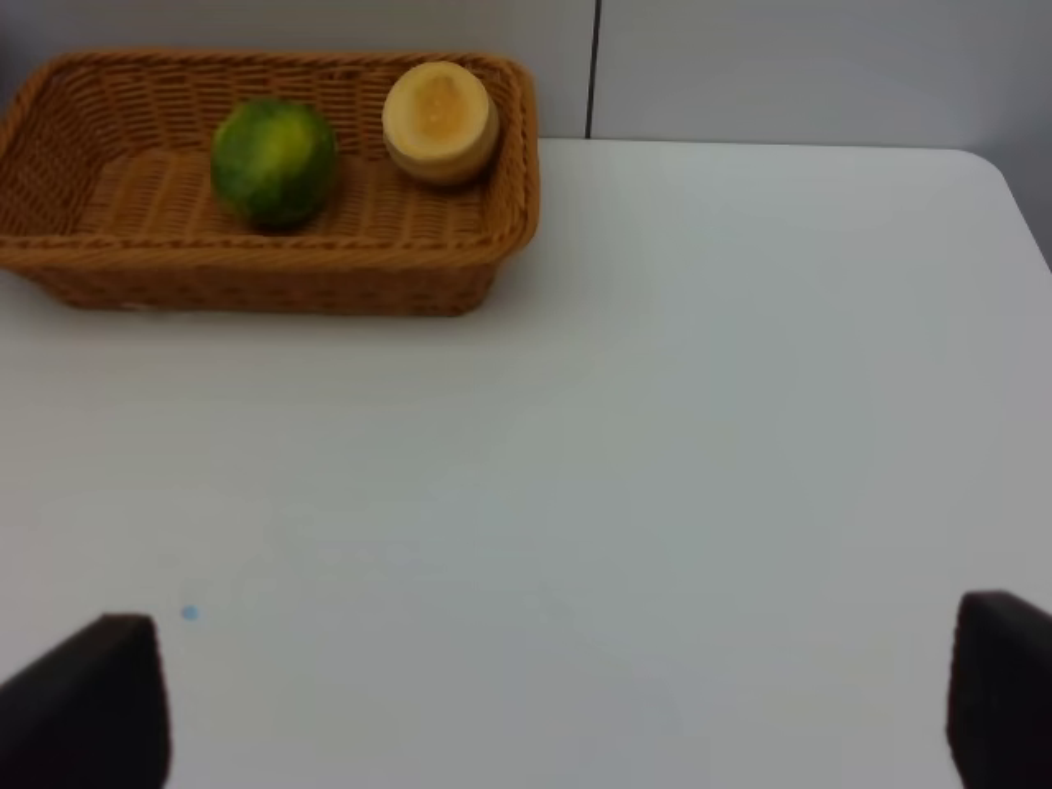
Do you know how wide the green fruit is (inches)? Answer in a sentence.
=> Width-wise, the green fruit comes in at 2.6 in.
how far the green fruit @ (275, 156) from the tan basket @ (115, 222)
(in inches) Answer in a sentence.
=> The distance of the green fruit @ (275, 156) from the tan basket @ (115, 222) is about 4.5 in.
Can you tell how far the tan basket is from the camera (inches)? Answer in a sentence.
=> From the lens, the tan basket is about 22.8 in away.
